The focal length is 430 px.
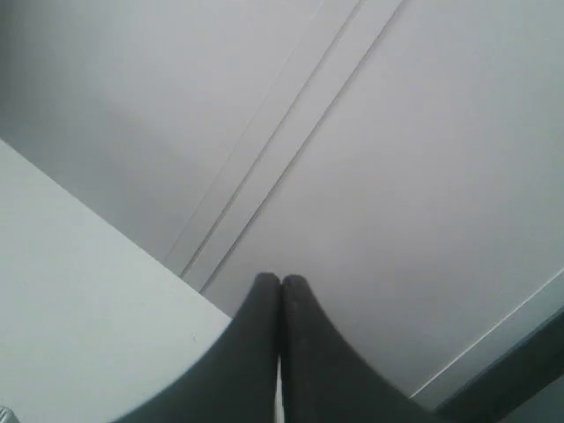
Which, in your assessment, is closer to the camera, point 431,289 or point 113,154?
point 431,289

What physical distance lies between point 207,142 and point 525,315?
2.399ft

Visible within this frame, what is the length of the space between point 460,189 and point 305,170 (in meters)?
0.301

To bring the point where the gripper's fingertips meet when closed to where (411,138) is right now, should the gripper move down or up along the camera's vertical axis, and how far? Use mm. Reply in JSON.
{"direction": "up", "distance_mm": 130}

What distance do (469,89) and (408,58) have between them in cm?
11.9

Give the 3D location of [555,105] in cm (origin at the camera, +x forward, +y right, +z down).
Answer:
(73.7, 46.2, -14.4)

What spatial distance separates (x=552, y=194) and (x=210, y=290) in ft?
2.484

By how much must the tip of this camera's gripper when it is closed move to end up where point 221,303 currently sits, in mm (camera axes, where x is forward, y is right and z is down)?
(955, -145, 247)

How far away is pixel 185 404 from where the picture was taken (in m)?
0.062

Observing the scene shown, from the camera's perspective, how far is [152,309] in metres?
0.503

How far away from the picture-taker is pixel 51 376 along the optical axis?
389 mm

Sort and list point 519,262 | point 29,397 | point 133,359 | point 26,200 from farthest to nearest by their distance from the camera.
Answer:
point 519,262 > point 26,200 > point 133,359 > point 29,397

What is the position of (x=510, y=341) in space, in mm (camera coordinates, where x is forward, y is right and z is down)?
(878, 460, 301)

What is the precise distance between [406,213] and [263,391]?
0.840 meters

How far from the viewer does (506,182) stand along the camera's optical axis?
79.5 centimetres

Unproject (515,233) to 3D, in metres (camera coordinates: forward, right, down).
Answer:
(0.815, 0.437, 0.080)

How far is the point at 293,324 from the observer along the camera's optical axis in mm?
90

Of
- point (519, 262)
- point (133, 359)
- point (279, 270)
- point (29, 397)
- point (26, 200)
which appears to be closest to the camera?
point (29, 397)

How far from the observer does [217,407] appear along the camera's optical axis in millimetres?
61

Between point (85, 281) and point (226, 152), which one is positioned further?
point (226, 152)

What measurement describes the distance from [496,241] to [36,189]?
774mm

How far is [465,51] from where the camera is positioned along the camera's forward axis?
2.479 feet

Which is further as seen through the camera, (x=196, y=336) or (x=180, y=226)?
(x=180, y=226)

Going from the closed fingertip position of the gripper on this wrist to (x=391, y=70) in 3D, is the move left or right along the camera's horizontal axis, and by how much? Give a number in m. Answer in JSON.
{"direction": "right", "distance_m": 0.204}

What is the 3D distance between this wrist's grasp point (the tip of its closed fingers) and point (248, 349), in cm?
4.1

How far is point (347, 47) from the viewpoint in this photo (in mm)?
808

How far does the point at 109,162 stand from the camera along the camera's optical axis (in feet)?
3.419
